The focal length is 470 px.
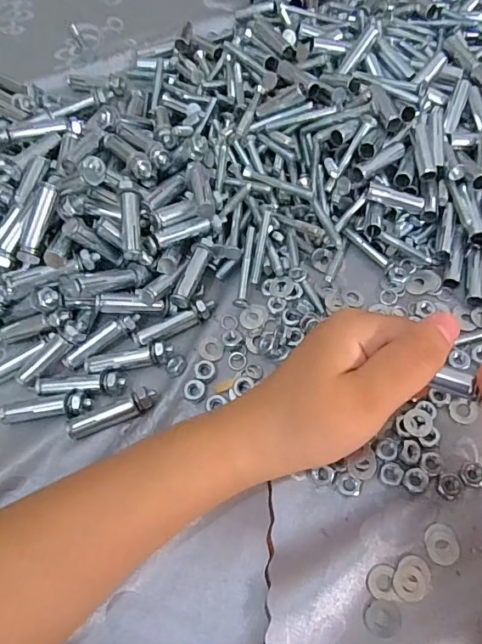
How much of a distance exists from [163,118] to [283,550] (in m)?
0.320

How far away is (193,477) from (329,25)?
0.368m

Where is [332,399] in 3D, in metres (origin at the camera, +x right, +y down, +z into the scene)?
(0.039, 0.033, 0.195)

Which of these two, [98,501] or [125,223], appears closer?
[98,501]

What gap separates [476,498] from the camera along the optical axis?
247mm

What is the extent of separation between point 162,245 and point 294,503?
0.600ft

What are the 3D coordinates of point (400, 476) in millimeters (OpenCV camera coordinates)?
(89, 87, 255)

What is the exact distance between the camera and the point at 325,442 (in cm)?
19.8

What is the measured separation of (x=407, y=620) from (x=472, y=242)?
9.27 inches

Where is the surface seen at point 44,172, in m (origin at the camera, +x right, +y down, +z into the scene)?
(-0.133, -0.101, 0.342)

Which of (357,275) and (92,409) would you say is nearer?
(92,409)

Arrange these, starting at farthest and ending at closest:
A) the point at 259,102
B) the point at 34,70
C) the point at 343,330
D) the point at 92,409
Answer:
the point at 34,70 > the point at 259,102 > the point at 92,409 > the point at 343,330

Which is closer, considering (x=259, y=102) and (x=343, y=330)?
(x=343, y=330)

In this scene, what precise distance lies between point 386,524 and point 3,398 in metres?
0.243

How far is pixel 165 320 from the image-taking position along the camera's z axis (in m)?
0.318

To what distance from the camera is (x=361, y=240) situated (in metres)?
0.327

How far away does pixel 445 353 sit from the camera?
19.6 cm

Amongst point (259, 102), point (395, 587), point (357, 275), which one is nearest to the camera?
point (395, 587)

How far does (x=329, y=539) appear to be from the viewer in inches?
9.74

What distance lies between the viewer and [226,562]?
0.250 metres

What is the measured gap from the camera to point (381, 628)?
8.84 inches

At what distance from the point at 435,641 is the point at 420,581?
26 millimetres

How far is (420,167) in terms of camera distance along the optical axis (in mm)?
310
